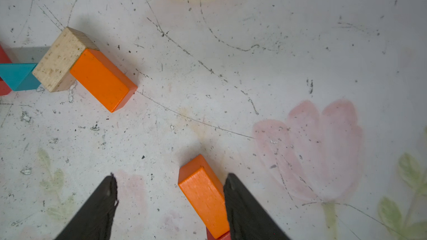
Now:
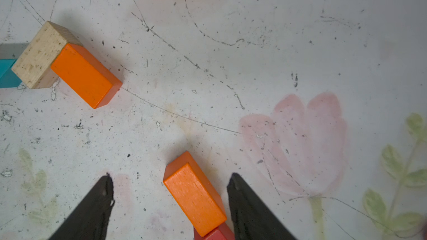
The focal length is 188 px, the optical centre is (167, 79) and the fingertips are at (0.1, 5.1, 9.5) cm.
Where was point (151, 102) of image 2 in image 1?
[165, 106]
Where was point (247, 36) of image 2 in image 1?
[262, 41]
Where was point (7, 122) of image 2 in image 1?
[26, 122]
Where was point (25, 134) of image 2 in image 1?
[44, 134]
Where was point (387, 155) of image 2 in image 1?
[404, 163]
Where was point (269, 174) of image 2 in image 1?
[282, 179]
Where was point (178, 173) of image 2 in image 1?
[192, 177]
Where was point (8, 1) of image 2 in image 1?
[27, 6]
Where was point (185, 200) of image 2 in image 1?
[199, 202]
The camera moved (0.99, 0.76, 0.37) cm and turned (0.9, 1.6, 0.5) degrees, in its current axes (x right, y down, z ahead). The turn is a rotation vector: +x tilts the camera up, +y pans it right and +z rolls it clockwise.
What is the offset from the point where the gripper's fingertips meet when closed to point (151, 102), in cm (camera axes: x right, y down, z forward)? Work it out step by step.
Same point in image 1: (165, 106)
Lens distortion: small
Without the rotation = (165, 106) rotated by (-0.9, -1.6, -0.5) degrees = (160, 109)
Parallax in x = 160 - 151 = 9 px, too small to triangulate
Depth ≈ 20.5 cm
Right of the camera ≈ -1.8 cm
Down from the camera ≈ 2.3 cm
From the fingertips = (right, down, depth) - fingertips = (-1.8, 2.3, 20.5) - (0.1, 5.1, 9.5) = (-1.9, -2.8, 11.0) cm
Between the fingers? no
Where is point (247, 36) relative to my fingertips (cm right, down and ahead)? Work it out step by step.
Same point in image 1: (262, 41)
Lens distortion: small
Without the rotation = (262, 41) rotated by (-0.9, -1.6, -0.5) degrees = (255, 44)
Parallax in x = 255 - 247 = 8 px, too small to triangulate
Depth ≈ 19.5 cm
Right of the camera ≈ 8.2 cm
Down from the camera ≈ -4.2 cm
From the fingertips = (right, down, depth) - fingertips = (8.2, -4.2, 19.5) - (0.1, 5.1, 9.5) = (8.1, -9.3, 10.0) cm
Between the fingers? no
